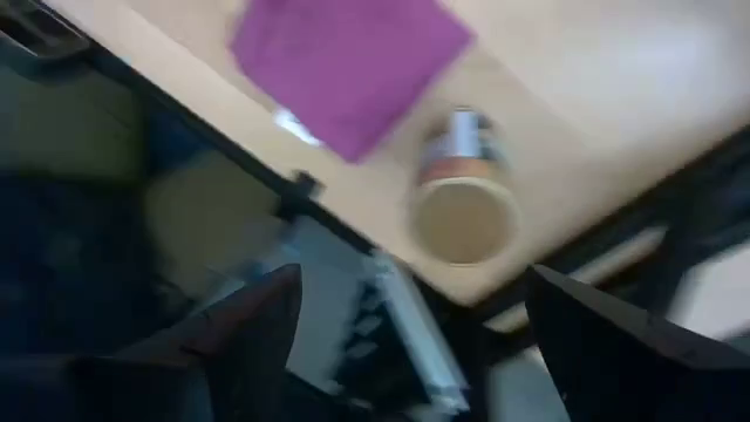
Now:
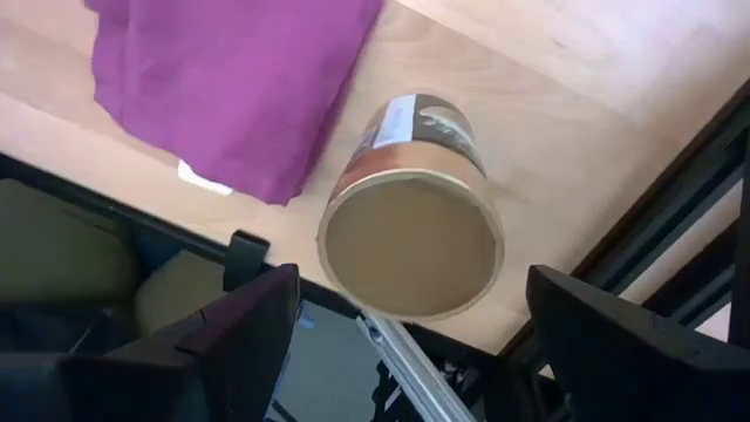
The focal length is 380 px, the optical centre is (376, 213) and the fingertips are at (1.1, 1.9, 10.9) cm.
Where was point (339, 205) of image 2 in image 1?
[432, 191]
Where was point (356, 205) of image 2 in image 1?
[441, 191]
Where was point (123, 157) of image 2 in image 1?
[226, 91]
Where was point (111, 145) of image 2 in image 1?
[219, 80]
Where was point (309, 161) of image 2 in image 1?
[377, 136]
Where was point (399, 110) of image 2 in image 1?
[465, 128]
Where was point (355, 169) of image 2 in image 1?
[441, 168]
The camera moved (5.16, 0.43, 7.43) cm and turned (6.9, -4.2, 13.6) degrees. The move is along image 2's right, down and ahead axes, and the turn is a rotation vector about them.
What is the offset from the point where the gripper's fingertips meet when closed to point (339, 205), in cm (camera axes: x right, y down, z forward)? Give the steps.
Match in image 1: (432, 191)
Lens distortion: small
Corrected for the turn = (432, 191) rotated by (-6.9, 4.2, -13.6) degrees = (459, 220)
Parallax in x = 459 − 339 = 120 px
Pixels from centre = 459 − 376 = 83 px
Depth = (focal length × move right − pixels from centre × move ahead) ÷ parallax = (380 × 5.16 − 83 × 7.43) ÷ 120 = (1960.8 − 616.69) ÷ 120 = 1344.11 ÷ 120 = 11.2 cm
Right of the camera = (x − centre x) × depth ÷ focal length = (339 − 376) × 11.2 ÷ 380 = -1.1 cm
Down from the camera = (y − centre y) × depth ÷ focal length = (205 − 213) × 11.2 ÷ 380 = -0.2 cm
Offset = (right, down, depth) − fingertips = (-1.1, -0.2, 11.2) − (1.1, 1.9, 10.9) = (-2.2, -2.1, 0.3) cm
Would closing now pinch that exact spot? no
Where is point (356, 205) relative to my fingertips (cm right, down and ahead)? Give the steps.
Match in image 1: (441, 191)
Lens distortion: small
Corrected for the turn = (441, 191) rotated by (-6.9, 4.2, -13.6) degrees = (468, 218)
Parallax in x = 468 − 356 = 112 px
Pixels from centre = 468 − 376 = 92 px
Depth = (focal length × move right − pixels from centre × move ahead) ÷ parallax = (380 × 5.16 − 92 × 7.43) ÷ 112 = (1960.8 − 683.56) ÷ 112 = 1277.24 ÷ 112 = 11.4 cm
Right of the camera = (x − centre x) × depth ÷ focal length = (356 − 376) × 11.4 ÷ 380 = -0.6 cm
Down from the camera = (y − centre y) × depth ÷ focal length = (205 − 213) × 11.4 ÷ 380 = -0.2 cm
Offset = (right, down, depth) − fingertips = (-0.6, -0.2, 11.4) − (1.1, 1.9, 10.9) = (-1.7, -2.1, 0.5) cm
Would closing now pinch that exact spot? maybe
